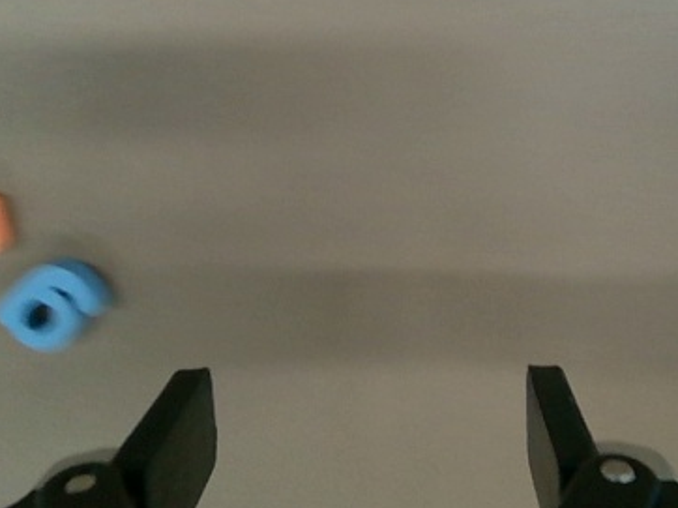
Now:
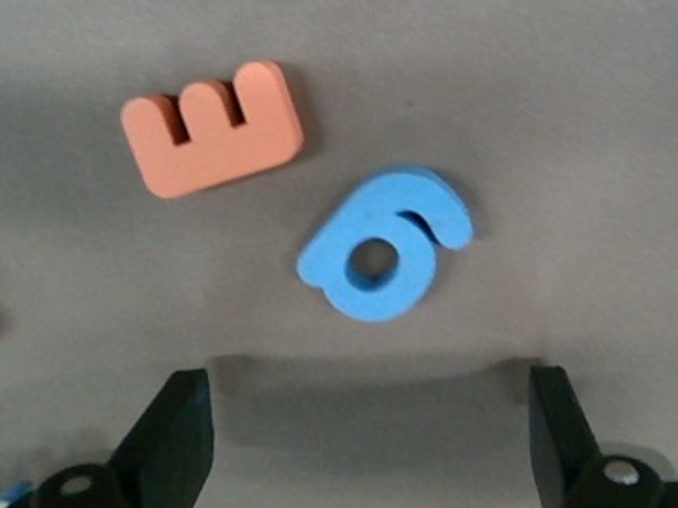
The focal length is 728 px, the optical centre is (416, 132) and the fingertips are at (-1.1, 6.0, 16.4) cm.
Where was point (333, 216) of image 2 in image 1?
[12, 286]
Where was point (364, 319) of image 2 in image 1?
[34, 347]
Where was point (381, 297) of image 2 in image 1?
[43, 336]
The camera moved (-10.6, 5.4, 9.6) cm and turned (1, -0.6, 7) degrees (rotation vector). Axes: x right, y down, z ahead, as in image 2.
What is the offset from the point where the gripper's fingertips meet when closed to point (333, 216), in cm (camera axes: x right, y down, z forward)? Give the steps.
Same point in image 1: (12, 286)
Lens distortion: small
Corrected for the turn = (12, 286) rotated by (-1, 0.6, -7) degrees = (43, 346)
Shift in x = 43 − 333 = -290 px
Pixels from centre = 43 − 416 = -373 px
Depth = (focal length × move right − pixels from centre × move ahead) ÷ shift = (728 × (-10.6) − (-373) × 9.6) ÷ (-290) = (-7716.8 − (-3580.8)) ÷ (-290) = -4136 ÷ (-290) = 14.3 cm
Right of the camera = (x − centre x) × depth ÷ focal length = (333 − 416) × 14.3 ÷ 728 = -1.6 cm
Down from the camera = (y − centre y) × depth ÷ focal length = (216 − 132) × 14.3 ÷ 728 = 1.7 cm
From the fingertips = (right, down, depth) − fingertips = (-1.6, 1.7, 14.3) − (-1.1, 6.0, 16.4) = (-0.5, -4.3, -2.1) cm
Between the fingers? no
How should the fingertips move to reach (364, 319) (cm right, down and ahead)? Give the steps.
Same point in image 1: (34, 347)
Lens distortion: small
Corrected for the turn = (34, 347) rotated by (-1, 0.6, -7) degrees = (71, 404)
Shift in x = 71 − 364 = -293 px
Pixels from centre = 71 − 416 = -345 px
Depth = (focal length × move right − pixels from centre × move ahead) ÷ shift = (728 × (-10.6) − (-345) × 9.6) ÷ (-293) = (-7716.8 − (-3312)) ÷ (-293) = -4404.8 ÷ (-293) = 15.0 cm
Right of the camera = (x − centre x) × depth ÷ focal length = (364 − 416) × 15.0 ÷ 728 = -1.1 cm
Down from the camera = (y − centre y) × depth ÷ focal length = (319 − 132) × 15.0 ÷ 728 = 3.9 cm
From the fingertips = (right, down, depth) − fingertips = (-1.1, 3.9, 15.0) − (-1.1, 6.0, 16.4) = (0.0, -2.1, -1.4) cm
Between the fingers? no
